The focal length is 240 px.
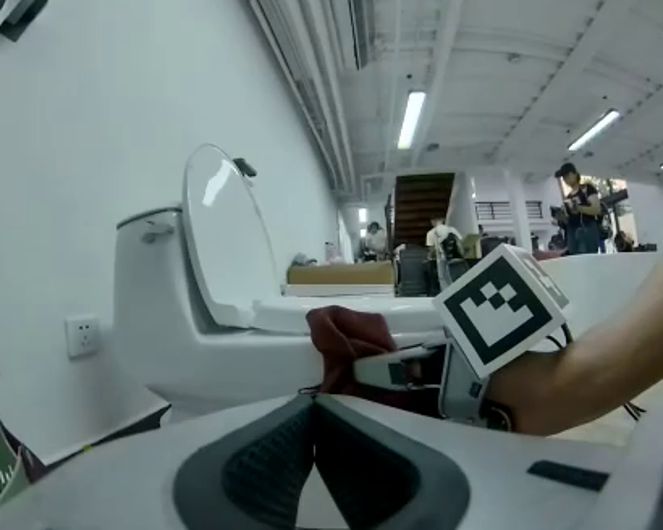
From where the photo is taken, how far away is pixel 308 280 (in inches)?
75.41

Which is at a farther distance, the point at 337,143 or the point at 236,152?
the point at 337,143

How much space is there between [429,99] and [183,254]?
136.30 inches

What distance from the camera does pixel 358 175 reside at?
471.2cm

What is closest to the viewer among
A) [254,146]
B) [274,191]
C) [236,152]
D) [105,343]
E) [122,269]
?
[122,269]

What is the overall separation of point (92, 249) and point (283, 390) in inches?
23.21

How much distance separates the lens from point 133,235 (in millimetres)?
363

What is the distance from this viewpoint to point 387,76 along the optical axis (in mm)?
2523

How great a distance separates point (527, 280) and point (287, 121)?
2.550 meters

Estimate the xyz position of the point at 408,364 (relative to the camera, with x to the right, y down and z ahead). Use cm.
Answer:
(6.7, 8.4, 19.5)

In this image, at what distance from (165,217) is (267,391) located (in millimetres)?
332

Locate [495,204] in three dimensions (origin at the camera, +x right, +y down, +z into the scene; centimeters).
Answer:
(320.4, -119.9, 428.5)

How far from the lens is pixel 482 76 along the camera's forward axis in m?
2.365

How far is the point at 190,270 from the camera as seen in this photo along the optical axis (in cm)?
36.1

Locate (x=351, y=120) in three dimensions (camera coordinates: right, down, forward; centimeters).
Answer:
(32.5, -215.3, 335.6)

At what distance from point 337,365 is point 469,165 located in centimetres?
539.1

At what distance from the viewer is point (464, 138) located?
3.718m

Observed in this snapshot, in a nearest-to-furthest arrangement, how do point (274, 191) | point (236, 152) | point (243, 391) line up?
1. point (243, 391)
2. point (236, 152)
3. point (274, 191)

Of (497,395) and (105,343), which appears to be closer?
(497,395)

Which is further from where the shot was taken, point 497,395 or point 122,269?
point 122,269

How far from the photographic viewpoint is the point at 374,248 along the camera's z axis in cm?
489.5

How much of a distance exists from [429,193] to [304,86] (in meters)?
3.980

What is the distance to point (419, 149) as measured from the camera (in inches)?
153.29
